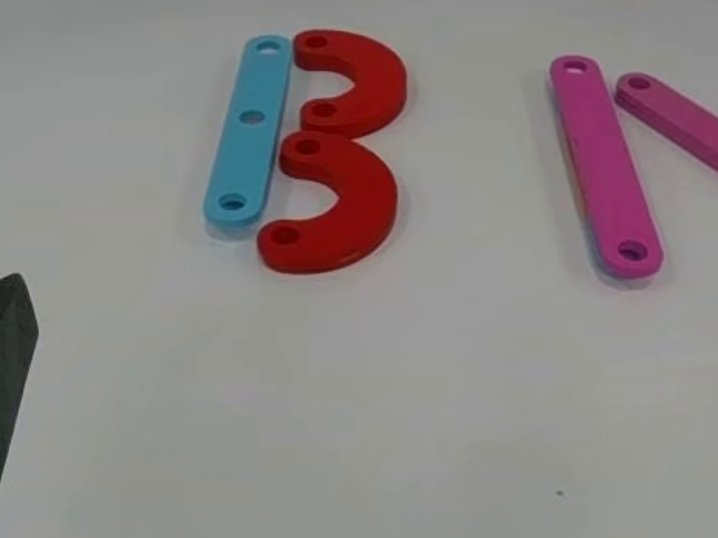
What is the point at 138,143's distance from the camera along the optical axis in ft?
1.22

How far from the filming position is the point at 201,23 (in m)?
0.43

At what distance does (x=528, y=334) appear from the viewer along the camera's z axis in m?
0.30

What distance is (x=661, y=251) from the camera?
0.32 metres

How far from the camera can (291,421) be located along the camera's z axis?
278mm

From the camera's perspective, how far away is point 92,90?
1.310 ft

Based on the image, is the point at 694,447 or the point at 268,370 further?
the point at 268,370

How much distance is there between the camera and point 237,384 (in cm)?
28.9

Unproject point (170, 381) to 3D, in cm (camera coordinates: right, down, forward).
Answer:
(-5.5, 3.3, 29.0)

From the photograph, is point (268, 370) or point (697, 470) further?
point (268, 370)

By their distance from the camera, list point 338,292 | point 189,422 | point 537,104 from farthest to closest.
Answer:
point 537,104, point 338,292, point 189,422

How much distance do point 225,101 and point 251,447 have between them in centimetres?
16.5

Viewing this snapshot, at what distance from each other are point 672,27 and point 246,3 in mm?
182

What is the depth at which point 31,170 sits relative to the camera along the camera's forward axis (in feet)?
1.19

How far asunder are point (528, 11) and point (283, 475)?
256 millimetres

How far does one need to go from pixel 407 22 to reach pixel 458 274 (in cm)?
15.3

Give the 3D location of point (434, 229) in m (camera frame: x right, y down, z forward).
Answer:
(0.025, -0.013, 0.337)

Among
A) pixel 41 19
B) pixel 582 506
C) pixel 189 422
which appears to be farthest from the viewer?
pixel 41 19

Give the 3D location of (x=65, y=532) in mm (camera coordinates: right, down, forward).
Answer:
(-76, 68, 252)

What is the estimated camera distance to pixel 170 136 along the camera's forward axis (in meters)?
0.38

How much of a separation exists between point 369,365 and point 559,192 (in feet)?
0.34

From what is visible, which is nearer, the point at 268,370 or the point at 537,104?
the point at 268,370

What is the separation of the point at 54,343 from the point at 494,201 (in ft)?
0.50
